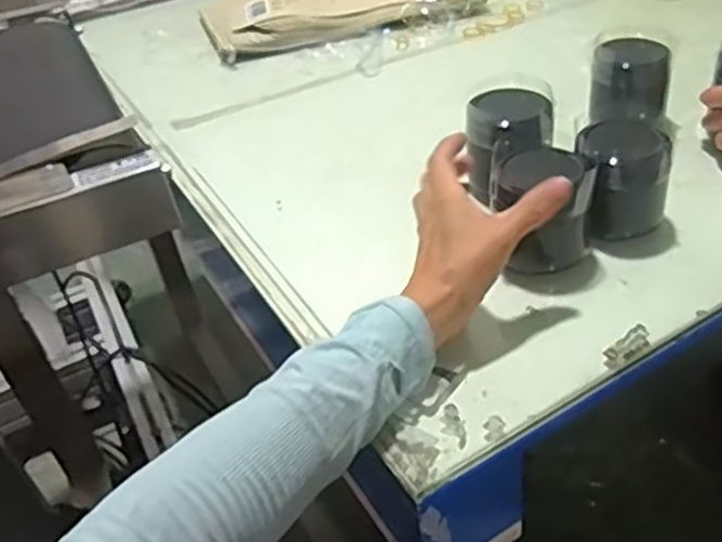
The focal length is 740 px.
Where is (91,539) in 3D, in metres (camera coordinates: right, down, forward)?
(-0.107, 0.109, 0.321)

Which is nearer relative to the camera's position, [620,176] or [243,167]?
[620,176]

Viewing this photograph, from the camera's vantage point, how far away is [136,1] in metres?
1.017

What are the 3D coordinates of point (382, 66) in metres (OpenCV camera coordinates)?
(0.025, -0.220, 0.795)

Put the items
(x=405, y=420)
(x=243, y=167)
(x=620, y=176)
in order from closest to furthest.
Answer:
(x=405, y=420) → (x=620, y=176) → (x=243, y=167)

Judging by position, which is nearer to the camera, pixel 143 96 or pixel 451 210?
pixel 451 210

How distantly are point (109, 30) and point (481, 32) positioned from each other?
0.452m

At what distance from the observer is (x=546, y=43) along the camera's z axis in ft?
2.626

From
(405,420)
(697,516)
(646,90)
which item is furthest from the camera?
(697,516)

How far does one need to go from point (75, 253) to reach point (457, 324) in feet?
0.858

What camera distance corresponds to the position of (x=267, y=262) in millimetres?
559

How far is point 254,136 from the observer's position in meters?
0.707

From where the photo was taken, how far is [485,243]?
42.4cm

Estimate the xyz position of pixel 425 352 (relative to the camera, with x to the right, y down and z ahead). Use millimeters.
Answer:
(37, 45, 413)

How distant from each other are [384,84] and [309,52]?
113 mm

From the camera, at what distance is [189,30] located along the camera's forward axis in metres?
0.894

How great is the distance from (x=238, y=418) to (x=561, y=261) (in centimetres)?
24.6

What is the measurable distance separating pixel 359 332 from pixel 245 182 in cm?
27.6

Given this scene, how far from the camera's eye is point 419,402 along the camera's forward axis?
42.3 centimetres

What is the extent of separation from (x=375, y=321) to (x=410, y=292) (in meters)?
0.037

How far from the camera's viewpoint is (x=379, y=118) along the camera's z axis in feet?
2.295

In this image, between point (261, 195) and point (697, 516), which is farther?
point (697, 516)

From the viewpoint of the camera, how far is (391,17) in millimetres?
863
